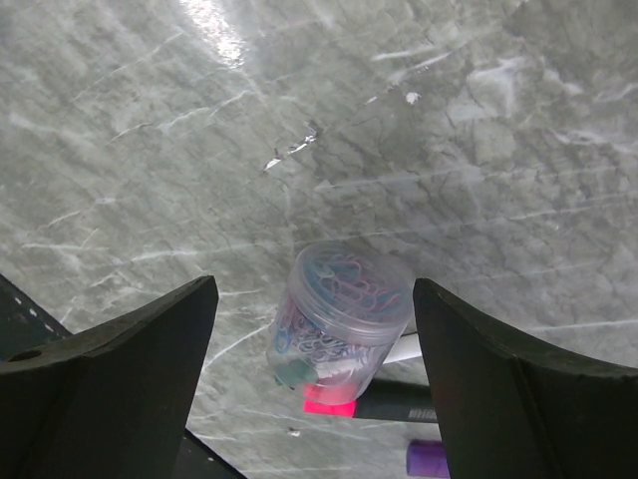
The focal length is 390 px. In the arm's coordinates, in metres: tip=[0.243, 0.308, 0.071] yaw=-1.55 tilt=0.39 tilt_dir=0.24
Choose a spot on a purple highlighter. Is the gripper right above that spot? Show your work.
Purple highlighter: at (426, 461)
Spot straight below the gripper: (327, 220)
Offset right in the picture ≈ 0.068 m
Offset up in the picture ≈ -0.180 m
Picture right, in the arm's axes = (cos(yaw), sin(yaw)) = (cos(-1.55), sin(-1.55)) = (0.021, -1.000)
Picture up, in the arm's axes = (-sin(yaw), cos(yaw)) = (1.000, 0.021)
Move = offset right × picture right + offset up × picture up = 0.068 × (0.021, -1.000) + (-0.180) × (1.000, 0.021) = (-0.179, -0.072) m
Target = tip + move = (0.243, 0.308) + (-0.179, -0.072) = (0.064, 0.236) m
Length of the move = √((-0.179)² + (-0.072)²) = 0.193 m
Lined up (within 0.02 m)? 0.193 ≥ 0.02, so no
